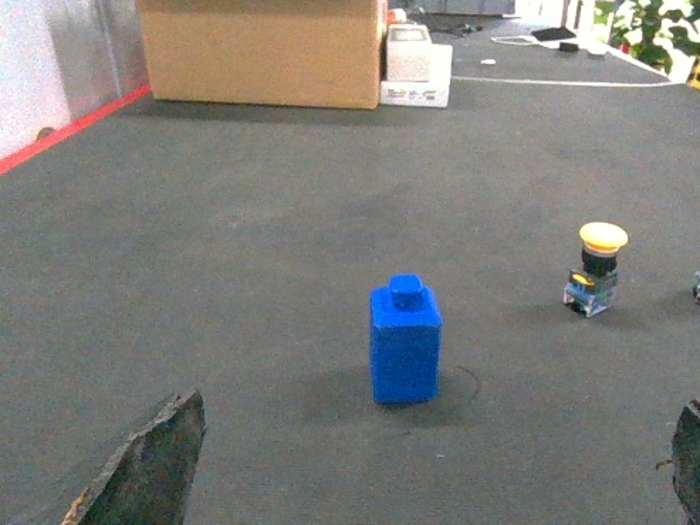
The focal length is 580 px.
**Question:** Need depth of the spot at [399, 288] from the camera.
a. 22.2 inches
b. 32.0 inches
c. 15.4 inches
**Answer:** c

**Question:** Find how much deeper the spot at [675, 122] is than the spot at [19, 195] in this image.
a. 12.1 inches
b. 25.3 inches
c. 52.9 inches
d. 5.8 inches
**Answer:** a

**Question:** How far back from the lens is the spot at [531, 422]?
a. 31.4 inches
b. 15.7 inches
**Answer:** b

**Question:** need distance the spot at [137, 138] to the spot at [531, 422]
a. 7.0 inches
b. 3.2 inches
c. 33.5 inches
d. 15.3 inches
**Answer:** c

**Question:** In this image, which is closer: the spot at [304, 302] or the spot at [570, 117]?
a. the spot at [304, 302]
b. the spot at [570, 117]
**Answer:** a

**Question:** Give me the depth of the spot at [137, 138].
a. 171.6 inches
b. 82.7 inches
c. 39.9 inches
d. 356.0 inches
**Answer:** c

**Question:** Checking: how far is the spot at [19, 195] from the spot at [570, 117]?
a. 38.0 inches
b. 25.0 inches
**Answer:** a

